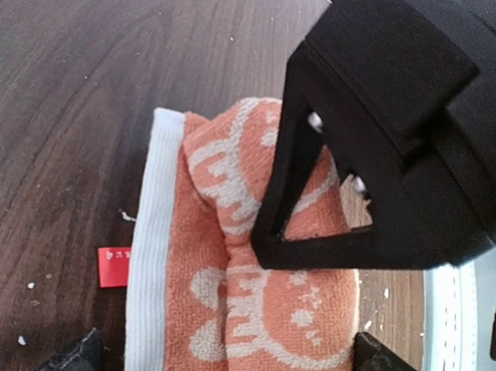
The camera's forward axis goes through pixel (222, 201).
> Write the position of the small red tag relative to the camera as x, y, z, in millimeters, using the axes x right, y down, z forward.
(-44, 23, 110)
